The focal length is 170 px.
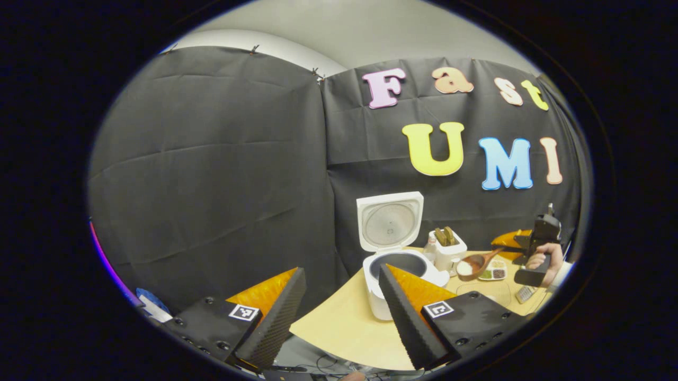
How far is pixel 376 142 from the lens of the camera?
0.97m

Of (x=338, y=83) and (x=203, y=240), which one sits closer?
(x=203, y=240)

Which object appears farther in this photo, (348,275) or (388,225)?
(348,275)

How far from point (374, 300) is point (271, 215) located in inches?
24.06

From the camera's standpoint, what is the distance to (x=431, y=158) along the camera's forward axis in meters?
0.81

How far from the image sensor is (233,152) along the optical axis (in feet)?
2.00

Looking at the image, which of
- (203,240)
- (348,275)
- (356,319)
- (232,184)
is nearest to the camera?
(356,319)

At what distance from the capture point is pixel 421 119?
803mm

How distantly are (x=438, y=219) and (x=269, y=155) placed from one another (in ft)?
3.29

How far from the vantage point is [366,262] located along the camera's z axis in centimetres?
61.1

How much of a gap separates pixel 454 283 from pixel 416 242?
1.446 ft

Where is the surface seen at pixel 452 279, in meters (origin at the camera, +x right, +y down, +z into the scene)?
(0.497, 0.435, 0.530)

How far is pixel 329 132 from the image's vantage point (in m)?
1.12

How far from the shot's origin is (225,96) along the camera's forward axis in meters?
0.53

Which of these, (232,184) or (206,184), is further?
(232,184)

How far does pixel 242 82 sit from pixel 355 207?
1101 mm

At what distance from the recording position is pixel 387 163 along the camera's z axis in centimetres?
95.4

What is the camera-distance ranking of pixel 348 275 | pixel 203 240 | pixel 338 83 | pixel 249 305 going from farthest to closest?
pixel 348 275
pixel 338 83
pixel 203 240
pixel 249 305

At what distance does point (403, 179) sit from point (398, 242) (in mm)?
440

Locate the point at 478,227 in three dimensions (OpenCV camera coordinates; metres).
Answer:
(0.800, 0.232, 0.715)

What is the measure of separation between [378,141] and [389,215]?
1.885ft

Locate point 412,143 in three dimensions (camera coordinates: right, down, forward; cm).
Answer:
(41.0, -31.5, 84.9)

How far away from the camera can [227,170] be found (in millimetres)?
590
